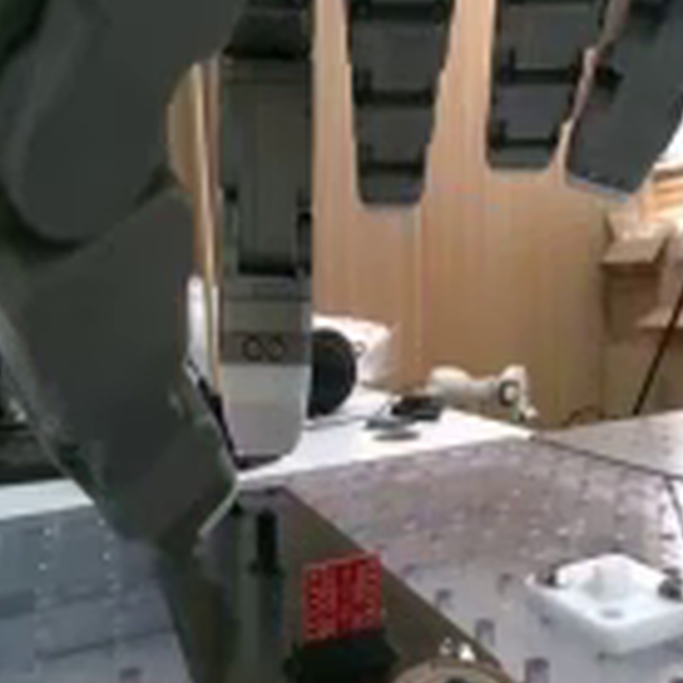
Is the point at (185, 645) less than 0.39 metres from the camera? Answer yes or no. yes
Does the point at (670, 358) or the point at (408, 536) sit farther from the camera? the point at (670, 358)
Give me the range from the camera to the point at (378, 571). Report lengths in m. 0.17 metres
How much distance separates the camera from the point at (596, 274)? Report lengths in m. 3.33 metres
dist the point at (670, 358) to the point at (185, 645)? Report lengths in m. 3.16 metres
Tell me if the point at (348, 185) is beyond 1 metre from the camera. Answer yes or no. yes
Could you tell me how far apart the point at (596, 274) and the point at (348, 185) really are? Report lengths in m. 1.33 metres
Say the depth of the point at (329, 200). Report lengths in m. 2.82 metres
